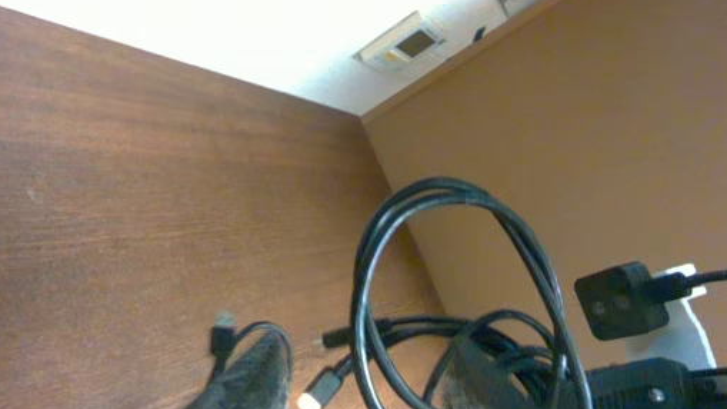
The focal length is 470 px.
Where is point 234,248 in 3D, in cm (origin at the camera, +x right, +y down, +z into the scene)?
(-14.9, 5.0, 54.4)

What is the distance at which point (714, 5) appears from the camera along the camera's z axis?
74.2 centimetres

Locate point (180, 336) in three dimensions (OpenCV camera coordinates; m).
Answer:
(-0.170, 0.123, 0.437)

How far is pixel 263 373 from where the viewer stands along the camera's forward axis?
7.6 cm

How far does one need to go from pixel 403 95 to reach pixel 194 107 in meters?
0.512

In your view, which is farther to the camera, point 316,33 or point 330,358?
point 316,33

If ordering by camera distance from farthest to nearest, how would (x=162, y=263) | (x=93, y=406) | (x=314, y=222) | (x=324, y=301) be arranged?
(x=314, y=222)
(x=324, y=301)
(x=162, y=263)
(x=93, y=406)

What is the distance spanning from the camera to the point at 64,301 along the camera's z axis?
0.367 meters

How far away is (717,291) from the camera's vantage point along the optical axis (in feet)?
2.409

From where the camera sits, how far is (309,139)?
2.629ft

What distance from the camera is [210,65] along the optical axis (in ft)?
2.113

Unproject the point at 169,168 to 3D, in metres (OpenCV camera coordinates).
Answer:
(-0.215, -0.040, 0.516)

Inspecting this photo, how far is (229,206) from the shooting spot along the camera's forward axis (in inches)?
22.27

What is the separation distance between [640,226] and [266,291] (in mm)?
643

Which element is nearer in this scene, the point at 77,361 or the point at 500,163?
the point at 77,361

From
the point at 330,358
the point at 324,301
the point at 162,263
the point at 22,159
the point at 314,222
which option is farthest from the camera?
the point at 314,222

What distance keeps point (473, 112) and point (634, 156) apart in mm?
305

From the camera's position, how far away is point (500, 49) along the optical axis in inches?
35.67

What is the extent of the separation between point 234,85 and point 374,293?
38.8cm

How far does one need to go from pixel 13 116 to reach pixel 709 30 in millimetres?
966

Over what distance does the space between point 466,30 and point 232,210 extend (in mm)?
561

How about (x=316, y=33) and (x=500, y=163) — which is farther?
(x=500, y=163)

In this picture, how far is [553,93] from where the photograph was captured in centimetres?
86.0
